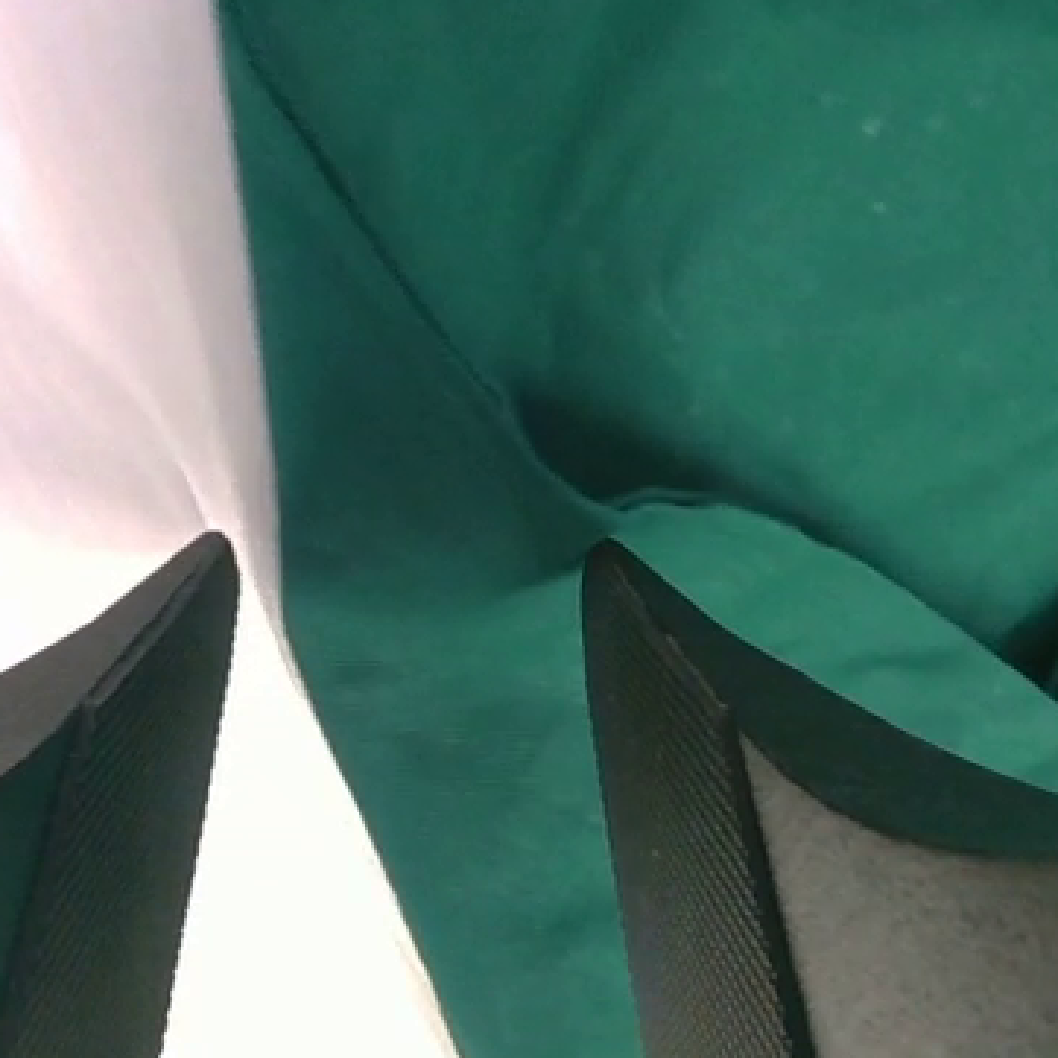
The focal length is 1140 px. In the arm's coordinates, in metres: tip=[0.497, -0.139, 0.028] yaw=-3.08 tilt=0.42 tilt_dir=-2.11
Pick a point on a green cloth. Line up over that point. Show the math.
Green cloth: at (781, 103)
Going straight down, the gripper lands at: (393, 524)
Error right in the image ≈ 0.047 m
Error up in the image ≈ 0.054 m
Image right, in the arm's axes = (cos(yaw), sin(yaw)) = (cos(-3.08), sin(-3.08)) = (-0.998, -0.062)
Image up, in the arm's axes = (-sin(yaw), cos(yaw)) = (0.062, -0.998)
Move = error right × image right + error up × image up = 0.047 × (-0.998, -0.062) + 0.054 × (0.062, -0.998) = (-0.044, -0.057) m
Target = tip + move = (0.497, -0.139) + (-0.044, -0.057) = (0.453, -0.196) m
Distance to move = √((-0.044)² + (-0.057)²) = 0.072 m
Already lined up (within 0.02 m)? 0.072 ≥ 0.02, so no
